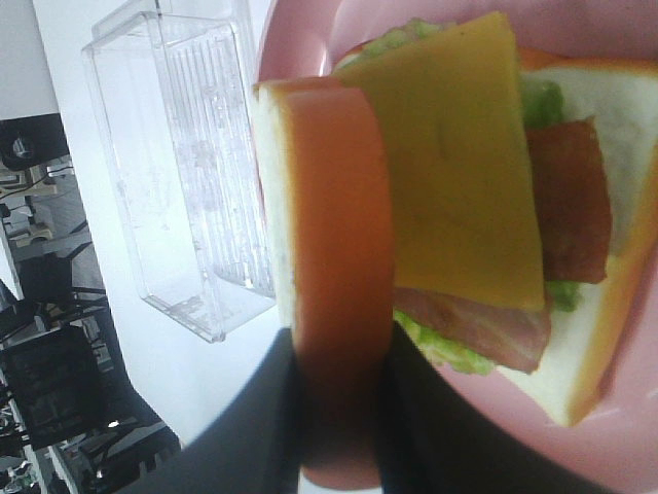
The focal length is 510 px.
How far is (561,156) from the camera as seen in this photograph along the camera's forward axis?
129mm

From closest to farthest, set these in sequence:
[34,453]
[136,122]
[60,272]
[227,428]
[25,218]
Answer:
1. [227,428]
2. [136,122]
3. [34,453]
4. [60,272]
5. [25,218]

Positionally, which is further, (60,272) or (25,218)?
(25,218)

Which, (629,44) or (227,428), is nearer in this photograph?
(227,428)

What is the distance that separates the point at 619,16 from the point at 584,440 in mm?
126

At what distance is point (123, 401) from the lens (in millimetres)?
2206

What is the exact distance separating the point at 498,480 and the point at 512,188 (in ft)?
0.30

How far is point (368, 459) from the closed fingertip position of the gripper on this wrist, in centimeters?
2.4

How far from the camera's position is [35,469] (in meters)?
2.17

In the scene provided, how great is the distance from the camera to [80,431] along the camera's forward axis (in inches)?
86.45

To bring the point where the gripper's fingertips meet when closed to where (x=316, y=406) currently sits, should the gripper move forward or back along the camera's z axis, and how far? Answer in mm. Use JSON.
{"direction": "back", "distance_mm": 22}

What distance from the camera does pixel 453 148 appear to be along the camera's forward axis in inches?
5.85

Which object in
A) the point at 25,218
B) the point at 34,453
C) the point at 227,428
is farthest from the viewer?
the point at 25,218

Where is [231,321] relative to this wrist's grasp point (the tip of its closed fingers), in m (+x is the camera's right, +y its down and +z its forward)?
(-0.060, 0.026, 0.194)

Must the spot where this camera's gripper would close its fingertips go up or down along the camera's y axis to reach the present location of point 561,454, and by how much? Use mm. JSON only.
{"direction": "down", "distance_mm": 43}

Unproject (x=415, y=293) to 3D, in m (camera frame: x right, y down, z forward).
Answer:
(0.031, 0.023, 0.183)

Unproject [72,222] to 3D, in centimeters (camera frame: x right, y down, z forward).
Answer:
(-177.8, -3.5, 358.5)

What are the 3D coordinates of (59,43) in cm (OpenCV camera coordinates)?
(-30.1, -20.5, 57.8)

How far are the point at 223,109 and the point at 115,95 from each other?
0.374 feet

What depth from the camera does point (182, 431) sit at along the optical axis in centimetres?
59.1

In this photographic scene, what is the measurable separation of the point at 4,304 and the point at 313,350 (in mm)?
2577

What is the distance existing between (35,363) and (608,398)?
7.874ft

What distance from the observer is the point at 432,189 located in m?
0.16

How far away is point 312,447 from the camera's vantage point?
102 mm

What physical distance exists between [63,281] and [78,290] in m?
0.09

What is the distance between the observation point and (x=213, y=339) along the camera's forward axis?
0.980 ft

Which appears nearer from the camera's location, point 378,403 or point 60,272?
point 378,403
